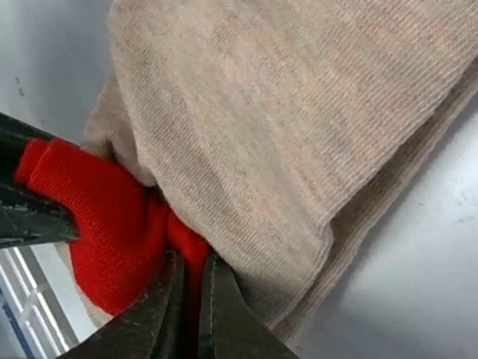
Q1. What's the distance between the gripper's fingertips and the beige fabric near [311, 18]?
A) 7.3 centimeters
B) 3.6 centimeters
A1. A

